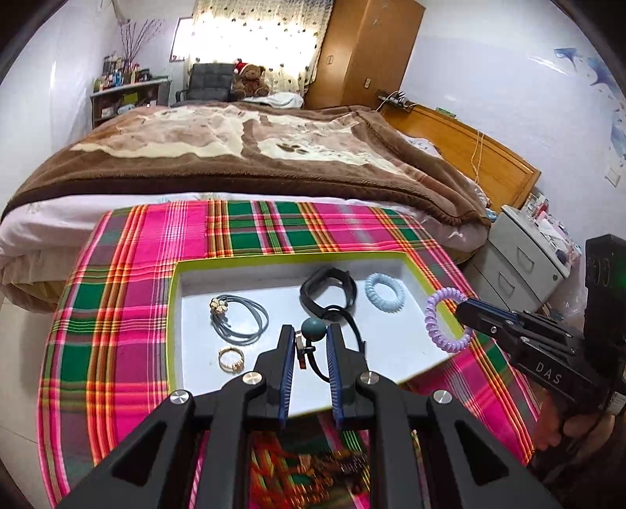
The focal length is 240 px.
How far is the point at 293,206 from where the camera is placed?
0.38 meters

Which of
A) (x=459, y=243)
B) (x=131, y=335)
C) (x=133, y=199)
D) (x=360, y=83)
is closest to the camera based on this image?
(x=131, y=335)

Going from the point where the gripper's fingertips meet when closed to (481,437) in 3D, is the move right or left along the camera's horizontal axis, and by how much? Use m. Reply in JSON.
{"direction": "right", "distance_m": 0.050}

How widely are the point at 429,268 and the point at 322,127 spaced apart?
1.25m

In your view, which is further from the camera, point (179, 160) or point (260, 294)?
point (179, 160)

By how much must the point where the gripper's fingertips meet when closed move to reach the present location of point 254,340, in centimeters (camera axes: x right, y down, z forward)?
(-4.8, 2.8, 7.1)

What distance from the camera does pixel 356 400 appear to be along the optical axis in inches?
2.78

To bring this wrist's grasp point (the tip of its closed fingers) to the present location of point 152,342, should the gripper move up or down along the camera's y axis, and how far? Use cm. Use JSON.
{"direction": "down", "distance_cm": 2.9}

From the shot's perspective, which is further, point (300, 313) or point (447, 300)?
point (447, 300)

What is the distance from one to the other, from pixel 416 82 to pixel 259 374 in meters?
2.29

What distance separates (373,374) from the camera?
79 millimetres

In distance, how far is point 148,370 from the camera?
0.15m

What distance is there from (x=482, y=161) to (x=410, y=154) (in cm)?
50.8

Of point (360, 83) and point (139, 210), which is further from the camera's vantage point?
point (360, 83)

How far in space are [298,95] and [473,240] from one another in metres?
2.17

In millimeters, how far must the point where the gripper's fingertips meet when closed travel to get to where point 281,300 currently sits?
114

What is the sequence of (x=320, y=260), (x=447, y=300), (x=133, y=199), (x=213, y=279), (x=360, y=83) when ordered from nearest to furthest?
(x=213, y=279) < (x=320, y=260) < (x=447, y=300) < (x=133, y=199) < (x=360, y=83)

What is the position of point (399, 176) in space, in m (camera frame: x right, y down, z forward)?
(0.299, -0.308, 0.719)

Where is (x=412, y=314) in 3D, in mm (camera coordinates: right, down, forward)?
(125, 55, 270)

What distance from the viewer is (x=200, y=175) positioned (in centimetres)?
42.4

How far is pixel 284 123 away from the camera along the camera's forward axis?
119.7 cm

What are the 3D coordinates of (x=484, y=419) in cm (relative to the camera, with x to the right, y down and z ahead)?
(19.8, 17.0, 17.7)

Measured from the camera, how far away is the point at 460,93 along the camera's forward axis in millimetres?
1104

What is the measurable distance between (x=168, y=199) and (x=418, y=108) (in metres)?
1.84

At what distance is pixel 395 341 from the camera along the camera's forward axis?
0.776 feet

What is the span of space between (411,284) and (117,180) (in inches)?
22.64

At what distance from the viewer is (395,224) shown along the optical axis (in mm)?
416
